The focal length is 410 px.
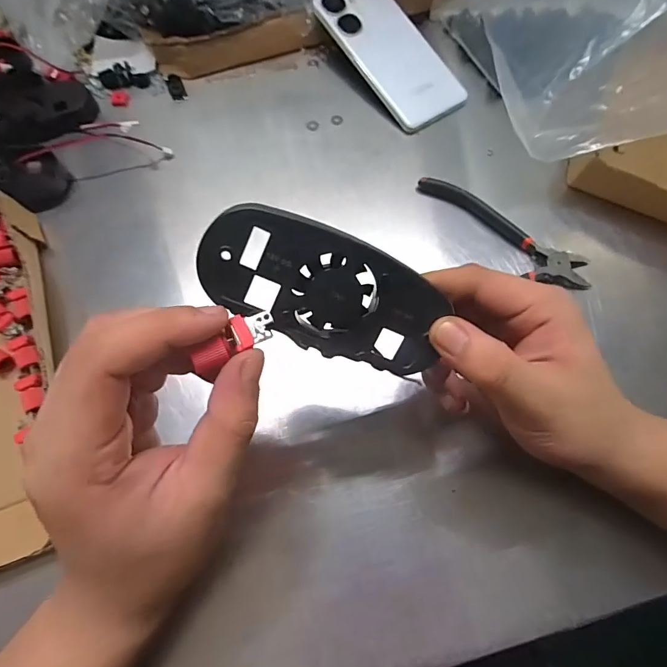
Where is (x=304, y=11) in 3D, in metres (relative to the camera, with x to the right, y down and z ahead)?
(-0.028, -0.312, 0.381)

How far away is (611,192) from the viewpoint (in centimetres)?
32.4

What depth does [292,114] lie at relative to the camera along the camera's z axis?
372 millimetres

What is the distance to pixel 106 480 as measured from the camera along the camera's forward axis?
141 mm

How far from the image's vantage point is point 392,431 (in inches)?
13.35

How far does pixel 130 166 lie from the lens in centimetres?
35.1

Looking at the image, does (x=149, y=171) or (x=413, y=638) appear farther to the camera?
(x=149, y=171)

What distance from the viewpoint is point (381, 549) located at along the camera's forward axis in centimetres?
26.8

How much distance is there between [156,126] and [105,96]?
65 millimetres

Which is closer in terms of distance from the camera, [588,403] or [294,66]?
[588,403]

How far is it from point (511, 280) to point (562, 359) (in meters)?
0.04

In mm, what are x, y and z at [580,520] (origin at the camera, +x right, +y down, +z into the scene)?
(164, 124, 273)

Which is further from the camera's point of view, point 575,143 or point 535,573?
point 575,143

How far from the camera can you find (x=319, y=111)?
0.37 meters

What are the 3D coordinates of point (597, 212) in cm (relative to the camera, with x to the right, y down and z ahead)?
(22.3, -10.2, 33.6)

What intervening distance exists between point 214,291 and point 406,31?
0.37 meters

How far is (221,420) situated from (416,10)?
50.0cm

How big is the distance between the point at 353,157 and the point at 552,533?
1.080 ft

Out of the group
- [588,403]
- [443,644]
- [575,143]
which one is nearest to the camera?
[588,403]

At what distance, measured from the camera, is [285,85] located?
0.39 metres

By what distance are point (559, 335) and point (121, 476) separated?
188 mm

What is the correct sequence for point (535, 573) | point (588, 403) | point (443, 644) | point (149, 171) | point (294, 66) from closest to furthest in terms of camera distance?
point (588, 403) → point (443, 644) → point (535, 573) → point (149, 171) → point (294, 66)

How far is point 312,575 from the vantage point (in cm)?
27.2
